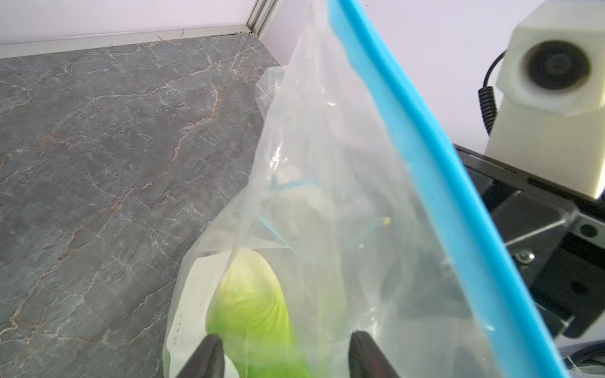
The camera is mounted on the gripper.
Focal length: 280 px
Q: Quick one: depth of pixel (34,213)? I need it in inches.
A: 9.8 inches.
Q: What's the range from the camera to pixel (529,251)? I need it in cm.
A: 11.0 centimeters.
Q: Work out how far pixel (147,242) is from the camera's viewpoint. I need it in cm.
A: 29.9 centimeters.
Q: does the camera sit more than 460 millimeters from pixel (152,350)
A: No.
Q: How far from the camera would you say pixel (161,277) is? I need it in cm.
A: 29.1 centimeters.
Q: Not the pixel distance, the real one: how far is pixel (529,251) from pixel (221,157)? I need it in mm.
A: 378 millimeters.
